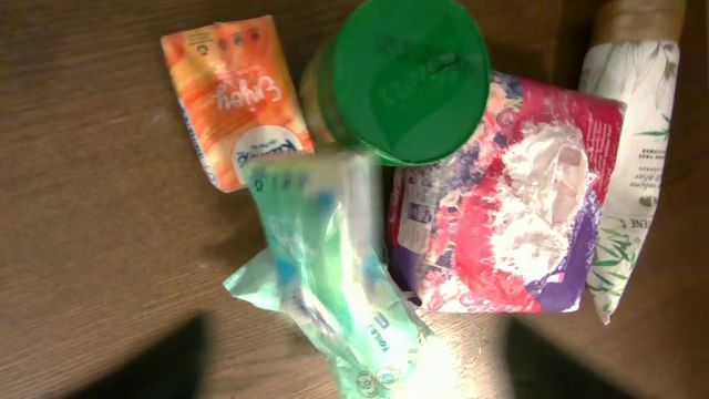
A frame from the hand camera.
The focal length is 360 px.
<question>Compute the norm of the vector from the point at <453, 334> to the point at <609, 23>. I need it in meters.</question>
<answer>0.23 meters</answer>
<question>Please report the distance between the lens and the point at <696, 221>. I need it in meters.</question>
<answer>0.33 meters</answer>
<question>depth of the point at <319, 94>
I need it in meters.</question>
<answer>0.15 meters</answer>
